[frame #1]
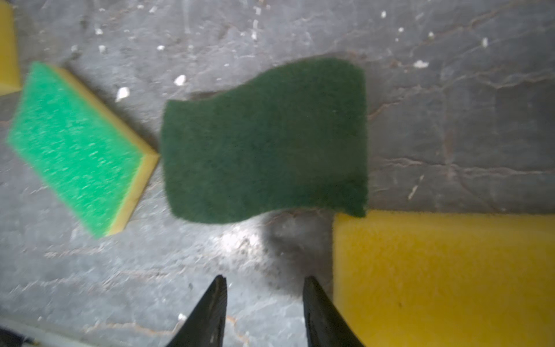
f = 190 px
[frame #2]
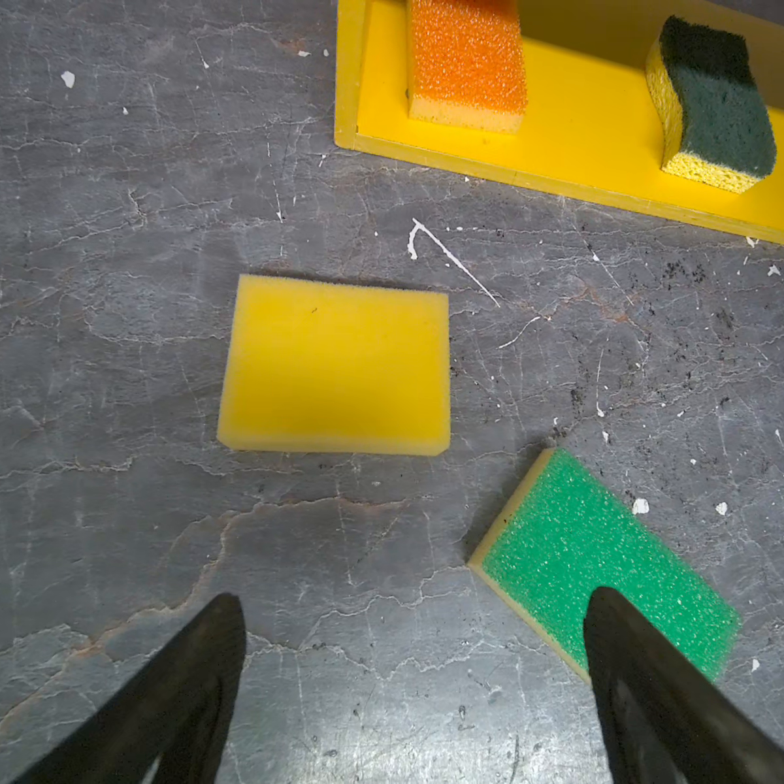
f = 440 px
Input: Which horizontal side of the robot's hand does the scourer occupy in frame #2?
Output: right
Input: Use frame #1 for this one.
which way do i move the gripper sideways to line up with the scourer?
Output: left
